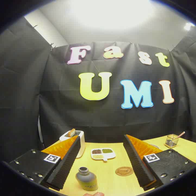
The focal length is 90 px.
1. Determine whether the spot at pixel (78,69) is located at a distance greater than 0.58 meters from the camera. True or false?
True
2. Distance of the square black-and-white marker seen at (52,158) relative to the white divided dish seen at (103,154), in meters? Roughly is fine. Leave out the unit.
0.55
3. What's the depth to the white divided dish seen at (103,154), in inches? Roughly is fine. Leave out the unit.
19
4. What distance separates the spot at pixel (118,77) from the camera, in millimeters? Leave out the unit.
843
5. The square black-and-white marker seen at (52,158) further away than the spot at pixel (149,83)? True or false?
False
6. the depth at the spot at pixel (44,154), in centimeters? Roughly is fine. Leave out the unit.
7
